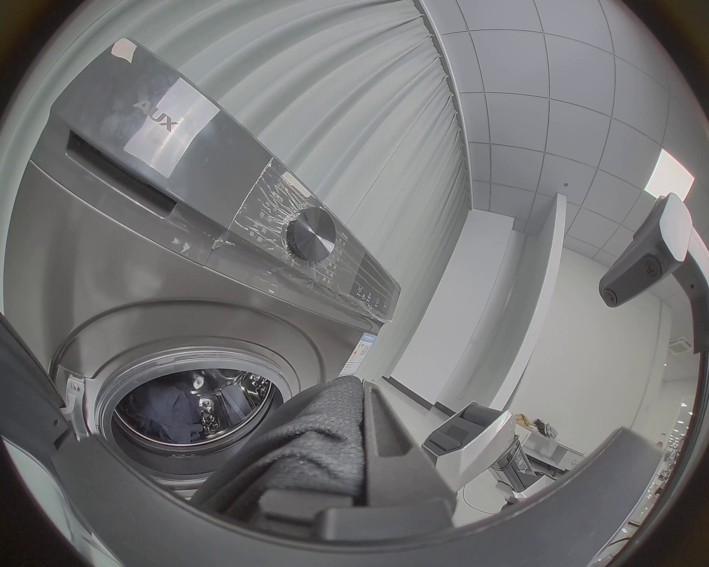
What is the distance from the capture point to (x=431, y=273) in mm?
2161

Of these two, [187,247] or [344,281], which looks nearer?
[187,247]

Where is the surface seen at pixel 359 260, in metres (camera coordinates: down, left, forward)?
(-0.036, -0.008, 0.294)

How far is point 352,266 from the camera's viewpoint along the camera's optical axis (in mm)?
284

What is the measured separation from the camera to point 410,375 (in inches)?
91.33

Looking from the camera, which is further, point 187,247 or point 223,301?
point 223,301

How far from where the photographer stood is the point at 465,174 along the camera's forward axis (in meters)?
2.056

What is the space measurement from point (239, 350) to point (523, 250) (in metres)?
3.371

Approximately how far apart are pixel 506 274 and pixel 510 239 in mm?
590

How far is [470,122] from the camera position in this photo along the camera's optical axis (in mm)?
1433

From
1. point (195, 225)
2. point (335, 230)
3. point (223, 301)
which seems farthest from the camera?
point (335, 230)

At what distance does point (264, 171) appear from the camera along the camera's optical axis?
0.503ft

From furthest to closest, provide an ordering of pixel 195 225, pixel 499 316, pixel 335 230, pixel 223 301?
pixel 499 316, pixel 335 230, pixel 223 301, pixel 195 225

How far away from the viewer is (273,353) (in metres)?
0.249

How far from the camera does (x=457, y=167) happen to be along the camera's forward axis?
1.791 m

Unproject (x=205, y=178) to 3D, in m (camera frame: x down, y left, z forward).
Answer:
(-0.082, 0.116, 0.115)

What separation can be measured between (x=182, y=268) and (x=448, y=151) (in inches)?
84.31

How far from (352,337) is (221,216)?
0.964 ft

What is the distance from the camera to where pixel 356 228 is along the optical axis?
1.003 m

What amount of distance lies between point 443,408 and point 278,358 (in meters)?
2.714

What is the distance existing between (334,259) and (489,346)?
2.682m

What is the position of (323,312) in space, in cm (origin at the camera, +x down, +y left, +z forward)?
(4.1, 4.4, 27.1)

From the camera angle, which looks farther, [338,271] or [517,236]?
[517,236]
